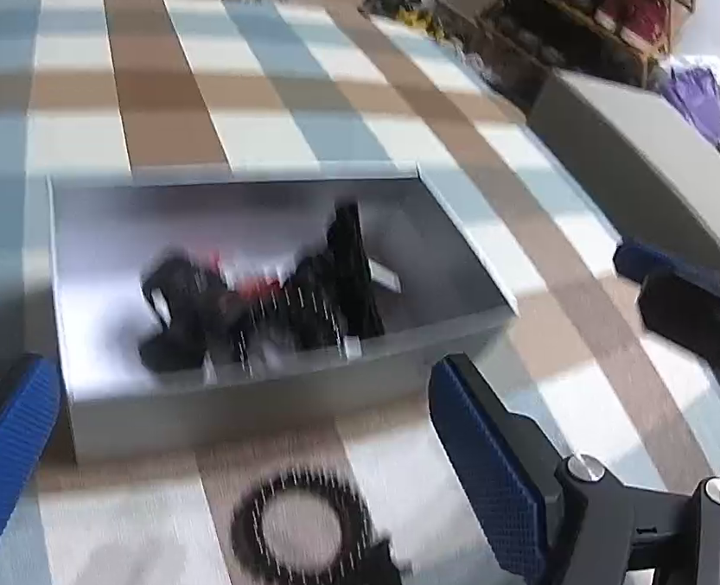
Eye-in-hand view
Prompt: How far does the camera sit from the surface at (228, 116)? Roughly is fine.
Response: 355 millimeters

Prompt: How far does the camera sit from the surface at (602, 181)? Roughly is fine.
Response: 534 millimeters

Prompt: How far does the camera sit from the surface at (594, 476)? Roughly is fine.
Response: 80 millimeters

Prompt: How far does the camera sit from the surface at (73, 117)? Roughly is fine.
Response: 297 millimeters

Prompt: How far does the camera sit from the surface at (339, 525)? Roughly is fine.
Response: 205 millimeters

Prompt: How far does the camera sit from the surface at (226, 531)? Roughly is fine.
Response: 186 millimeters

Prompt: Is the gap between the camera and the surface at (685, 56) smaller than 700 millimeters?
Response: no

